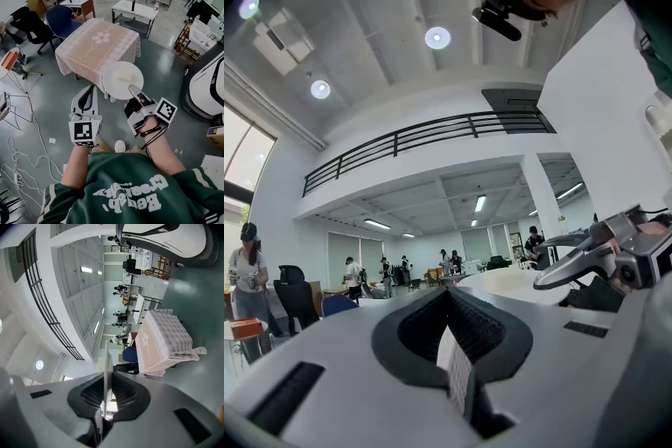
**Question:** closer to camera: the spot at pixel <352, 238> or the spot at pixel <331, 254>?
**Answer:** The nearer one is the spot at pixel <331, 254>.

**Question:** how far past the spot at pixel <498, 257> is the spot at pixel <436, 231>, depth-wise
In metres, please.
**Answer:** Depth difference is 2.02 m.

**Question:** Tell which is farther away: the spot at pixel <372, 203> or the spot at pixel <476, 254>.
**Answer:** My answer is the spot at pixel <476, 254>.

**Question:** Tell me the distance from the camera to the spot at pixel <542, 220>. In metres, please.
**Answer:** The camera is 1.68 m from the spot at pixel <542, 220>.

